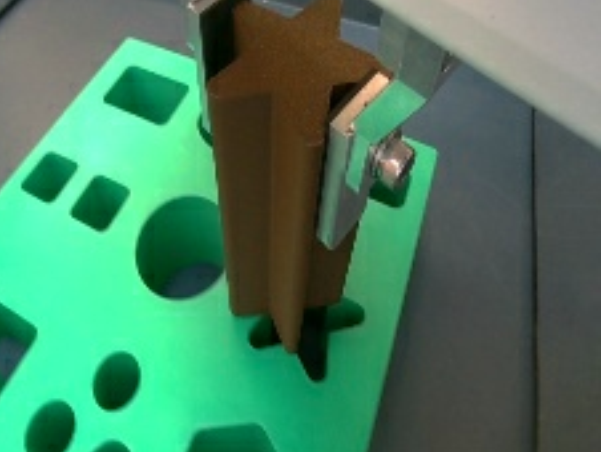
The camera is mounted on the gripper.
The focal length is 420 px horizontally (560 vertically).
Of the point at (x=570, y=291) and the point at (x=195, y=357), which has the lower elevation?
the point at (x=570, y=291)
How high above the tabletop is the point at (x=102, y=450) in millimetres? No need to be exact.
47 millimeters
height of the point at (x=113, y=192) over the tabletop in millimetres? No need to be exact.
41 millimeters
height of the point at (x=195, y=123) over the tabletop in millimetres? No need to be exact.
50 millimeters
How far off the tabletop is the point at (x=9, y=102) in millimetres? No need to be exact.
0 millimeters
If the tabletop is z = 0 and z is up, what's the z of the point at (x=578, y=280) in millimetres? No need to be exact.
26 millimeters
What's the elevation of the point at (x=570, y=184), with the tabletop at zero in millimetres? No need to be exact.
27 millimeters
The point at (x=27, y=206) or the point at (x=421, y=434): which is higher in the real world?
the point at (x=27, y=206)
